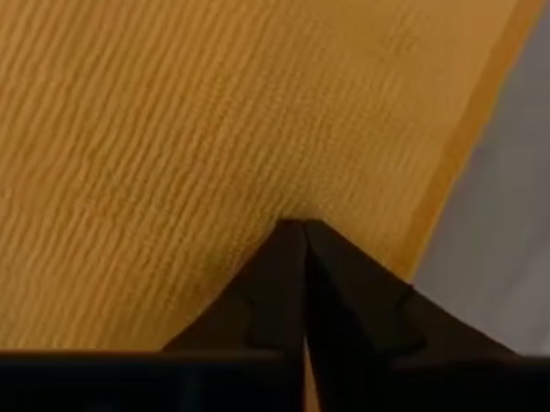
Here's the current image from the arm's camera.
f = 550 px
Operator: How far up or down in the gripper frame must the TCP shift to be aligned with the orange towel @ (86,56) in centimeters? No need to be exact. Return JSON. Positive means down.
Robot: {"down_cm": -4}
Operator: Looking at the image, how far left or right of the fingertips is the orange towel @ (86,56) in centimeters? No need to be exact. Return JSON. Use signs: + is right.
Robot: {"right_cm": -4}
